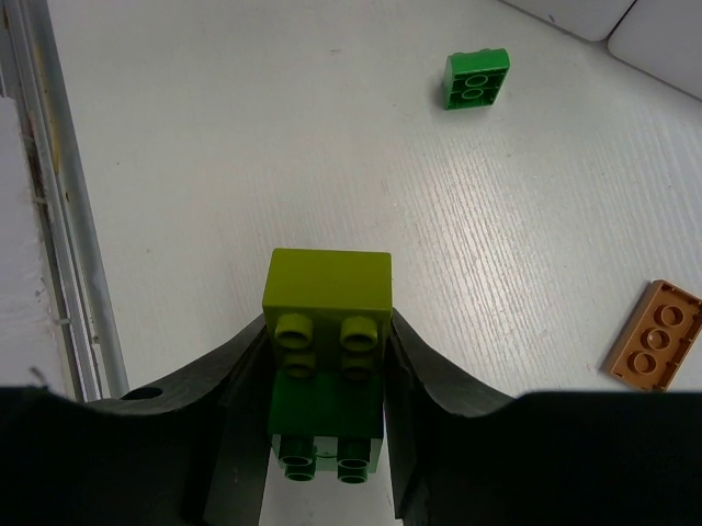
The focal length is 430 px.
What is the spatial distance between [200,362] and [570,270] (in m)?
0.244

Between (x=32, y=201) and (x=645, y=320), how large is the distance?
1.388ft

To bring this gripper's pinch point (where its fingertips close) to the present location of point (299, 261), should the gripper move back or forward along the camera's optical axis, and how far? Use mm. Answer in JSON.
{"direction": "back", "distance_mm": 38}

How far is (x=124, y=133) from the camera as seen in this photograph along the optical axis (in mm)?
313

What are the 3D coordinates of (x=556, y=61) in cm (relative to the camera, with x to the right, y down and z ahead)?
(13.4, -13.6, 27.8)

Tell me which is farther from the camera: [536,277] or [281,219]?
[281,219]

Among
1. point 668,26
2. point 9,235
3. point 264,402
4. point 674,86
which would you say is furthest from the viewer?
point 9,235

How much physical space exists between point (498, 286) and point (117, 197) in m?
0.273

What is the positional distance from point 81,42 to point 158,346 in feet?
0.784

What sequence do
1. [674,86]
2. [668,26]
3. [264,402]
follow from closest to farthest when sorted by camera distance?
[264,402] → [668,26] → [674,86]

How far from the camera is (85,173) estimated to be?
0.314 m

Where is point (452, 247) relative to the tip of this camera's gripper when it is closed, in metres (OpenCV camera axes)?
(0.072, -0.031, 0.129)

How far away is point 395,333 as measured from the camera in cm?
11.9

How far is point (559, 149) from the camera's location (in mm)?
274

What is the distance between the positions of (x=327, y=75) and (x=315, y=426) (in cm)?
25.3

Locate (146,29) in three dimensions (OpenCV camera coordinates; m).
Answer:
(-0.153, -0.179, 0.317)

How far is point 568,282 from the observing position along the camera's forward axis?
0.878ft

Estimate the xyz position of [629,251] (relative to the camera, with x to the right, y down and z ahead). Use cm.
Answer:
(17.3, -1.1, 26.5)

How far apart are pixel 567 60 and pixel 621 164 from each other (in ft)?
0.252

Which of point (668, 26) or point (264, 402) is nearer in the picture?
point (264, 402)

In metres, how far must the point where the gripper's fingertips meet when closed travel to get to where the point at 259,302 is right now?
0.152

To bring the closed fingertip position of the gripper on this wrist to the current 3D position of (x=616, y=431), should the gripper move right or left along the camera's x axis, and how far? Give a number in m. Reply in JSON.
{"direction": "right", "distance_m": 0.027}

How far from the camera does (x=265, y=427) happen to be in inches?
4.52

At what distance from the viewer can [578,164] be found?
272mm

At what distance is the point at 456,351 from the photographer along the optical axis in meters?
0.273

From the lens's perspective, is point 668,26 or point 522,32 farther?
point 522,32

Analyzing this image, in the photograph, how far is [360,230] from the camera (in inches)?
11.26
